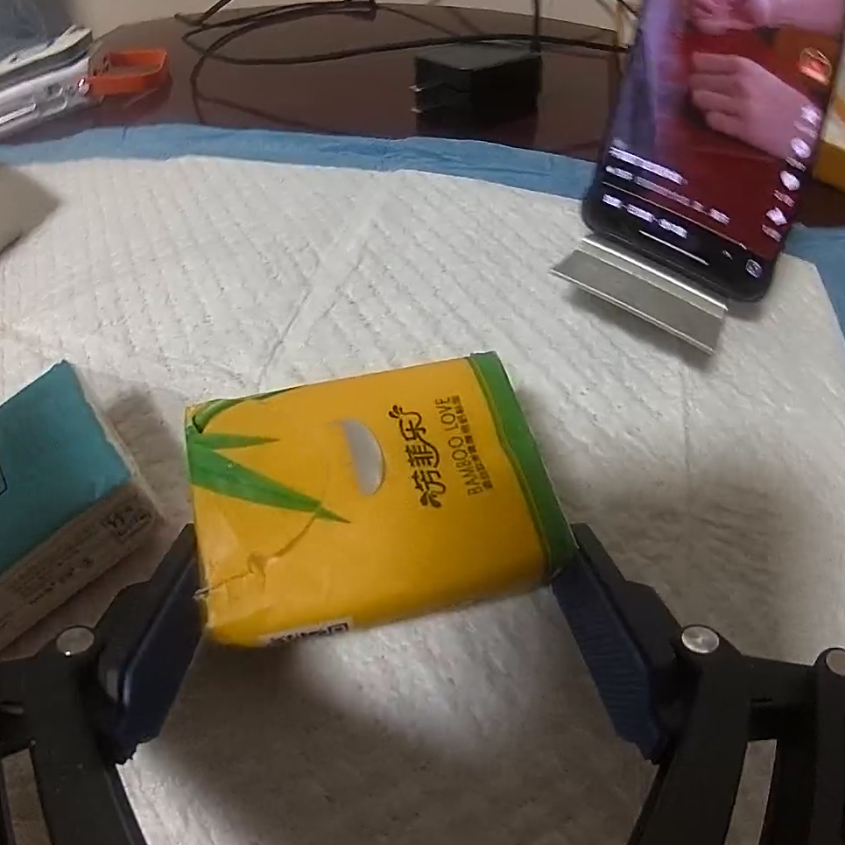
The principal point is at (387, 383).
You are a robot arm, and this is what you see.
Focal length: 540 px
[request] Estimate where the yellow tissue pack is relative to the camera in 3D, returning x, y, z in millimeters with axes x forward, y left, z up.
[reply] 102, 2, -21
